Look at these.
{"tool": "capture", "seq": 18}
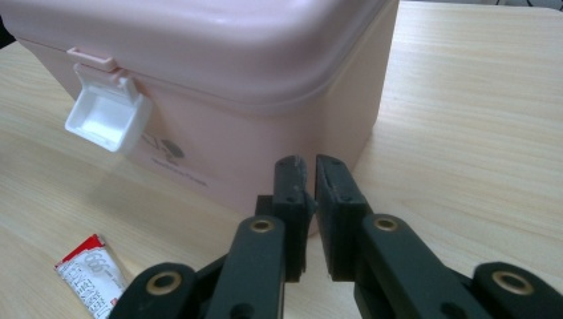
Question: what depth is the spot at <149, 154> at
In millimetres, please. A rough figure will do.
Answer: 225 millimeters

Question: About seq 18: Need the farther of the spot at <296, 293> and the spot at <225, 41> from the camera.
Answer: The spot at <296, 293>

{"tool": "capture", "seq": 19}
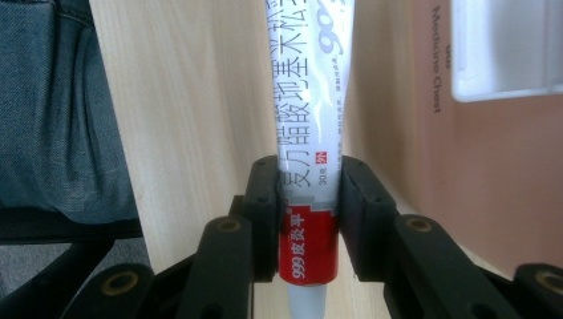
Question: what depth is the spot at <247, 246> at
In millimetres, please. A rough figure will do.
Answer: 60 millimeters

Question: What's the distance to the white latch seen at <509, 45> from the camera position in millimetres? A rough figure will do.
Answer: 87 millimeters

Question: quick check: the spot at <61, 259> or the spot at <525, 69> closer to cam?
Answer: The spot at <525, 69>

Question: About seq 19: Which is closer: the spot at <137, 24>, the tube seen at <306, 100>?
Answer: The tube seen at <306, 100>

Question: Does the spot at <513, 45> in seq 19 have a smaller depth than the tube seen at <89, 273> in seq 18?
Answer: Yes

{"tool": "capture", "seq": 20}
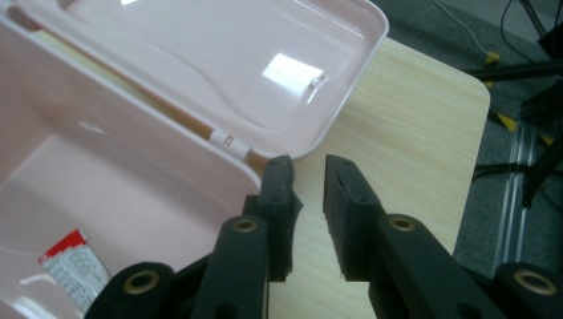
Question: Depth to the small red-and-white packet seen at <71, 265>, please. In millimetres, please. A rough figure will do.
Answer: 221 millimeters

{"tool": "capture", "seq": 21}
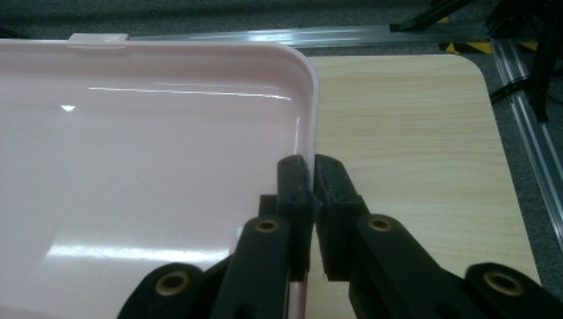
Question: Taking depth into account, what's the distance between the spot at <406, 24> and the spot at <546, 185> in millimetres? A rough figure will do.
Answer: 655 millimeters

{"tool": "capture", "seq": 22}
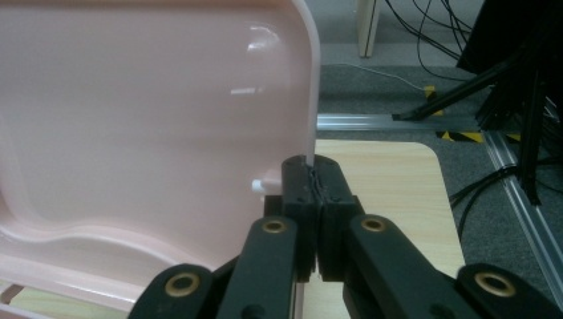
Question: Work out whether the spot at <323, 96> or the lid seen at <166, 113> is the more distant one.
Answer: The spot at <323, 96>

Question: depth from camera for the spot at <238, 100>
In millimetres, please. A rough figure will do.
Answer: 161 millimeters

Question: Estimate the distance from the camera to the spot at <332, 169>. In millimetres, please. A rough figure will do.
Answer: 99 millimeters

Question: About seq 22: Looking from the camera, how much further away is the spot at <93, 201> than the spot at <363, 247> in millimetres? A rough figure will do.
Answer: 128 millimeters

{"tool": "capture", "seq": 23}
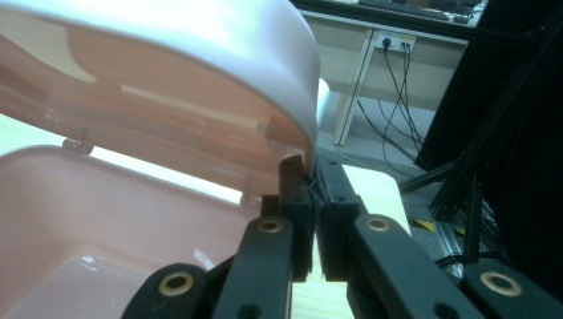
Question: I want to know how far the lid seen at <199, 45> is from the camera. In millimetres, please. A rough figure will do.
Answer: 66 millimeters

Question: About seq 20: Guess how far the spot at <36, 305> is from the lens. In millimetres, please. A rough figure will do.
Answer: 213 millimeters

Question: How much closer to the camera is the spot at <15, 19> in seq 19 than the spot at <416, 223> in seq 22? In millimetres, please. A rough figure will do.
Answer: 79 millimeters

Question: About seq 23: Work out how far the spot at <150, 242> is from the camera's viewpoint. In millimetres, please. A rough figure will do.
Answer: 253 millimeters

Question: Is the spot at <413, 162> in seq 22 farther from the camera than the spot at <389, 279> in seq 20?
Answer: Yes

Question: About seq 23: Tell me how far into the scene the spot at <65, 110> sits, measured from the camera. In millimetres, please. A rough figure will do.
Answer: 194 millimeters

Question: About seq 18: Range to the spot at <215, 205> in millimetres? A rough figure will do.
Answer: 233 millimeters

